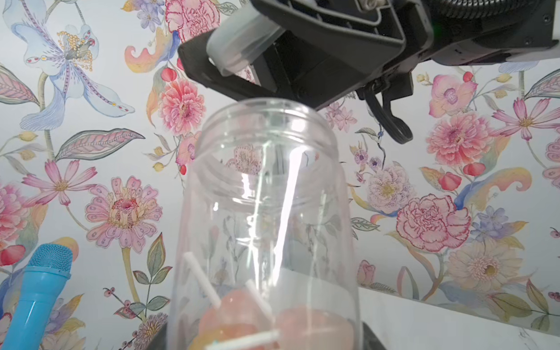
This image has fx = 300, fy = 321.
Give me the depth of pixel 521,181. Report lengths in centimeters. 62.2 centimeters, roughly.
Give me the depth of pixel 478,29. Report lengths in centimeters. 20.7 centimeters, roughly.
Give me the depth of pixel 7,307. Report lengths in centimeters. 44.6 centimeters, roughly.
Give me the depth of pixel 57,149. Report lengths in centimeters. 50.0 centimeters, roughly.
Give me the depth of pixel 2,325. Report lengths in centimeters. 44.0 centimeters, roughly.
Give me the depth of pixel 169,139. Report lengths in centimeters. 67.3 centimeters, roughly.
